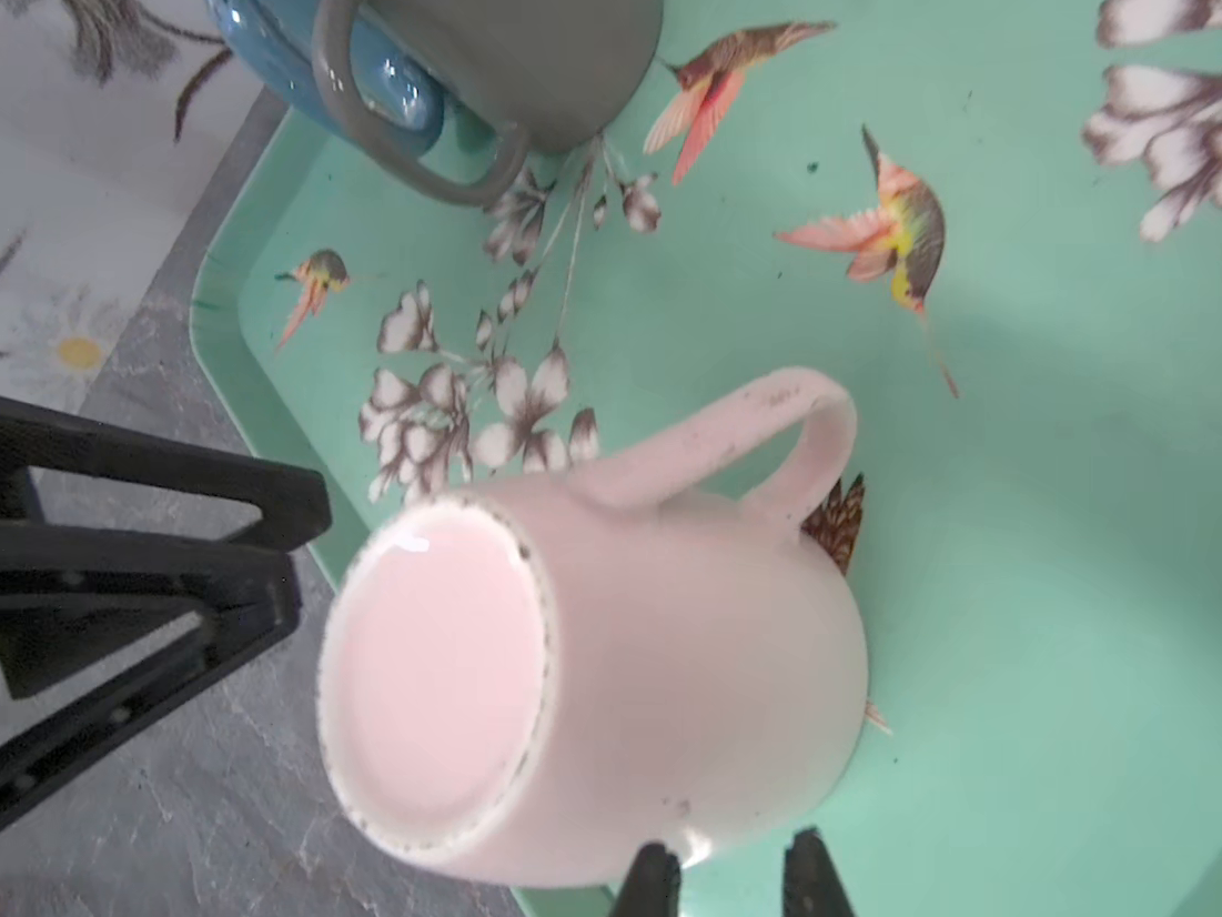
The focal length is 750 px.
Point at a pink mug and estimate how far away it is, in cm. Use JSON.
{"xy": [593, 684], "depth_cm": 11.4}
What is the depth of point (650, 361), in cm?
24.1
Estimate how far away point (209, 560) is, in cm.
14.0
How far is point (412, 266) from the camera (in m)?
0.312
